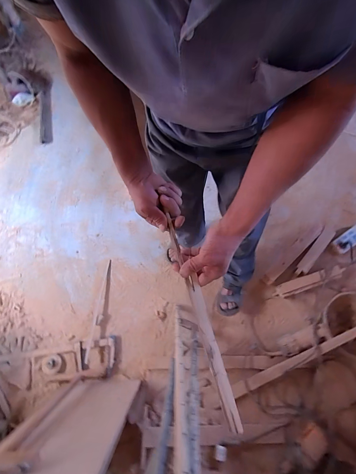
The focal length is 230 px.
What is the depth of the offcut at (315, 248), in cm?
120.3
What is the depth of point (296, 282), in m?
1.123
